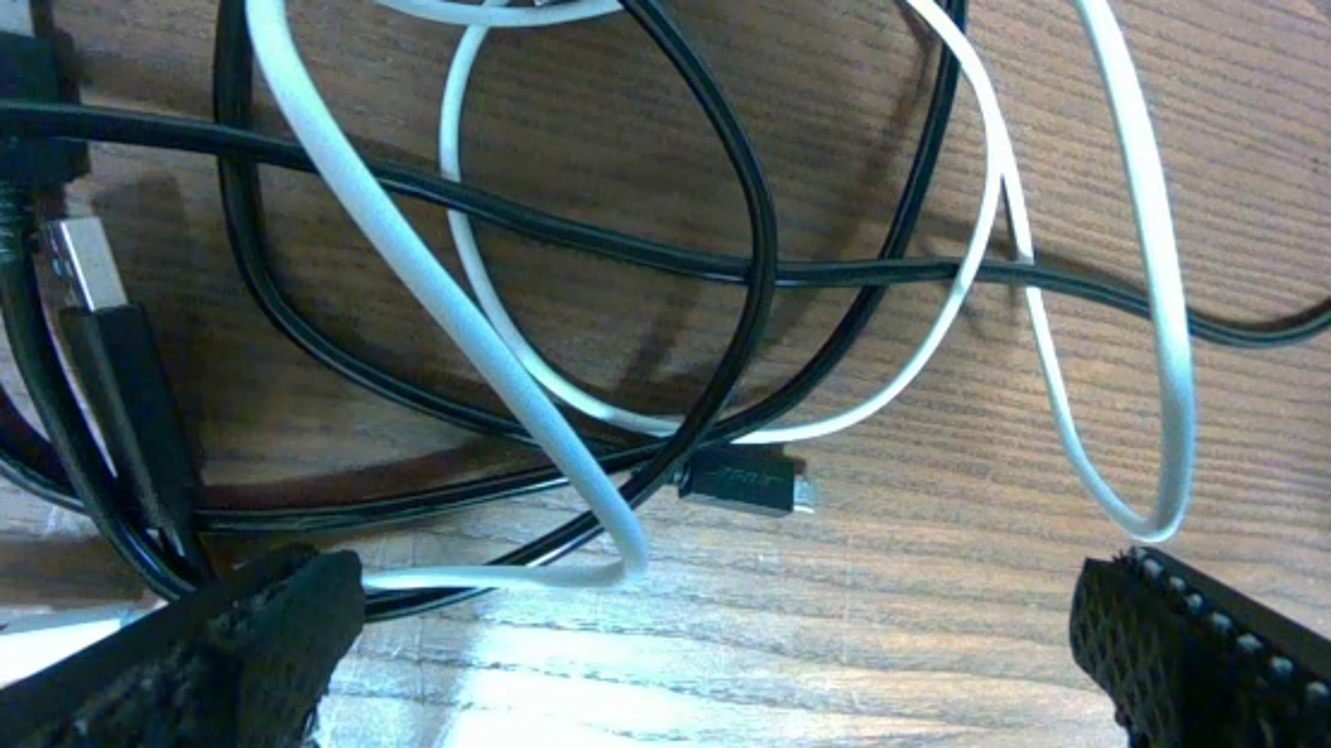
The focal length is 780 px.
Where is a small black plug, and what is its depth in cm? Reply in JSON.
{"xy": [742, 480], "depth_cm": 14.2}
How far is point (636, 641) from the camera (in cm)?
14.5
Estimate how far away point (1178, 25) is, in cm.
17.9
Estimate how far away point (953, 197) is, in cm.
16.2
